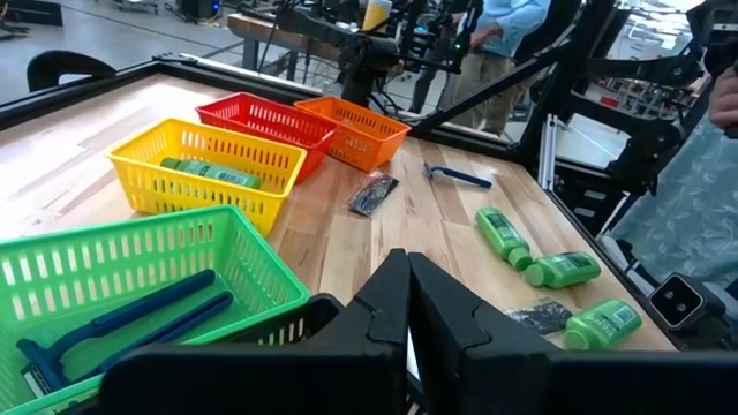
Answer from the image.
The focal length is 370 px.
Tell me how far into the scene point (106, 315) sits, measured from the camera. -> 25.9 centimetres
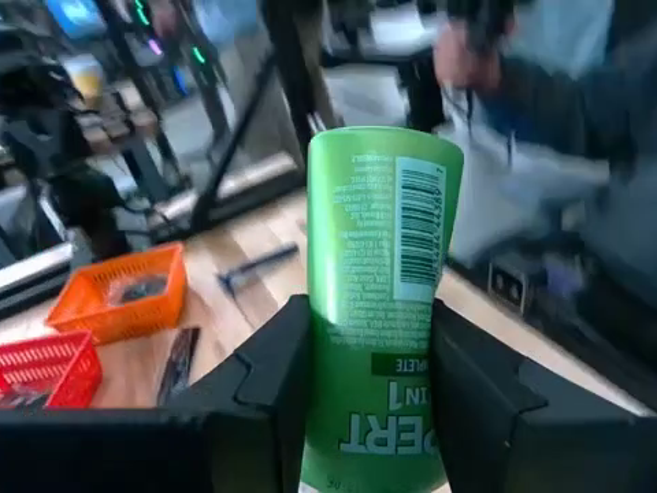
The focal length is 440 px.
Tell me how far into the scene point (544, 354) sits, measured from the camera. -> 44.7 centimetres
